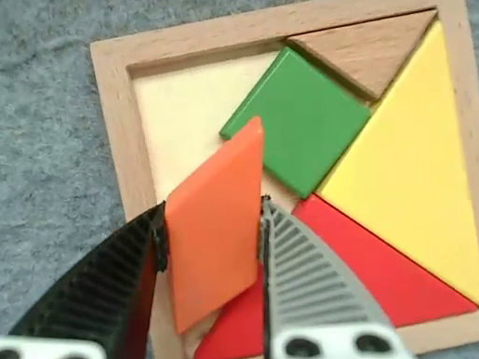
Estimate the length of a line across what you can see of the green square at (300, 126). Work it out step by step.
Real span ~ 3.5 cm
Endpoints: (252, 89), (340, 156)
Apparent span = sqrt((340 - 252)**2 + (156 - 89)**2) = 111 px
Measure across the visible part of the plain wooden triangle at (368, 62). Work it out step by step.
Real span ~ 2.4 cm
Endpoints: (361, 23), (375, 97)
Apparent span = sqrt((375 - 361)**2 + (97 - 23)**2) = 75 px
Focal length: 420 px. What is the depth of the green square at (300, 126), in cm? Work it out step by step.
Distance = focal length * real span / apparent span = 420 * 3.5 / 111 = 13.2 cm
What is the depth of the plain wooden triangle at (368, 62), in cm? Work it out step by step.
Distance = focal length * real span / apparent span = 420 * 2.4 / 75 = 13.4 cm
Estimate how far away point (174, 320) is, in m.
0.137
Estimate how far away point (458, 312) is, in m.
0.139
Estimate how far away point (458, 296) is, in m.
0.138
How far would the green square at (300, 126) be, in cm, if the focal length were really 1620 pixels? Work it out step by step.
Distance = focal length * real span / apparent span = 1620 * 3.5 / 111 = 51.1 cm
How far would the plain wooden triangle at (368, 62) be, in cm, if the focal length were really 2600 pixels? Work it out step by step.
Distance = focal length * real span / apparent span = 2600 * 2.4 / 75 = 83.2 cm
